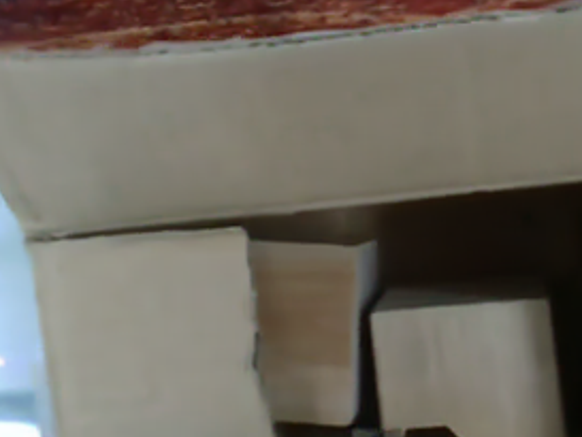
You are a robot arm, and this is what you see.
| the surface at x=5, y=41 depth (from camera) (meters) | 0.398 |
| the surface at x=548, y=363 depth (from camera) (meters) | 0.305 |
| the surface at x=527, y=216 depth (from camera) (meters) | 0.361 |
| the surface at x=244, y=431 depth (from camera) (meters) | 0.231 |
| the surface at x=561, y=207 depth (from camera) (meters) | 0.358 |
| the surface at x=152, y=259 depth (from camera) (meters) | 0.234 |
